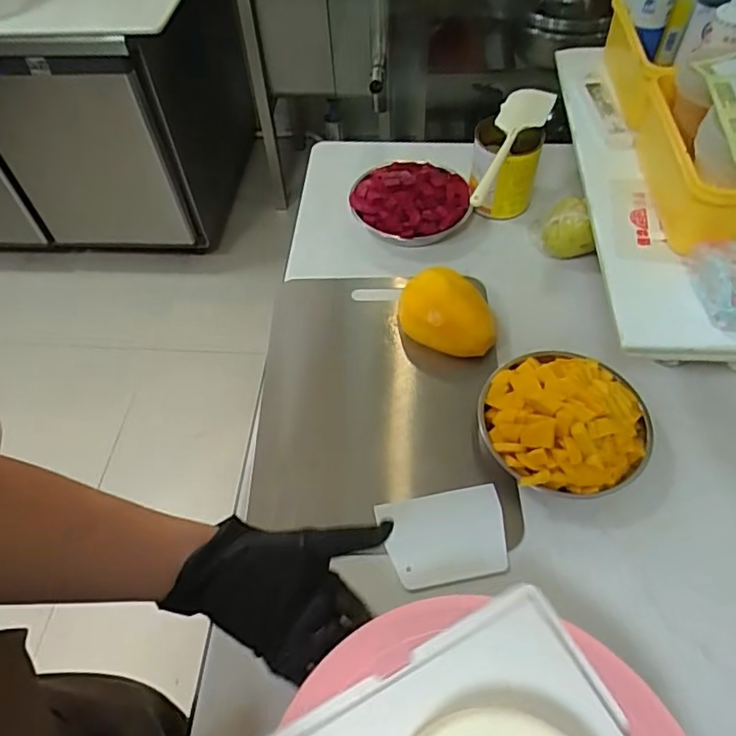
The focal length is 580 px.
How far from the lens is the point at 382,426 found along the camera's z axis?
715 millimetres

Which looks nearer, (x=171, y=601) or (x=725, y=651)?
(x=171, y=601)

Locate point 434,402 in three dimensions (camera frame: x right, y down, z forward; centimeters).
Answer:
(8.3, 4.3, 71.8)

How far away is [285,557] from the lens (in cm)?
45.6

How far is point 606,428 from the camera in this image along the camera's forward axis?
0.61 meters

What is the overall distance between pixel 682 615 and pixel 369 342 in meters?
0.47

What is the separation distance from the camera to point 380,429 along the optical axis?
2.344 ft

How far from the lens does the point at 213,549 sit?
1.460 ft

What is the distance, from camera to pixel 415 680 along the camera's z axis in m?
0.39

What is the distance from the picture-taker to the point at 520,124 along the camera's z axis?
0.82 meters

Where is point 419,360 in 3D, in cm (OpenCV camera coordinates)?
(6.6, -1.0, 73.4)

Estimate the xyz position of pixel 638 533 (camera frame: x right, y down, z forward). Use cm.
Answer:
(28.3, 17.4, 60.2)

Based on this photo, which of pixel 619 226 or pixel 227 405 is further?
pixel 227 405

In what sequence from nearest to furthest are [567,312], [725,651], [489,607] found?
1. [489,607]
2. [725,651]
3. [567,312]

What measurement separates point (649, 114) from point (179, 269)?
1.83 meters

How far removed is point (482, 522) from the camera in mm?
604

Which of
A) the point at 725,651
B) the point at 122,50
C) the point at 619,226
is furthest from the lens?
the point at 122,50

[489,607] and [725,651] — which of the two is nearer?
[489,607]

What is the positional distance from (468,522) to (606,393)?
0.21m

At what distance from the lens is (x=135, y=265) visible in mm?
2206

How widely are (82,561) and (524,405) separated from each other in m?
0.45

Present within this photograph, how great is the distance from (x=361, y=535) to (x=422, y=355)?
31.0 cm

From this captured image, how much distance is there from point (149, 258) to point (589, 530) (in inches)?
78.48
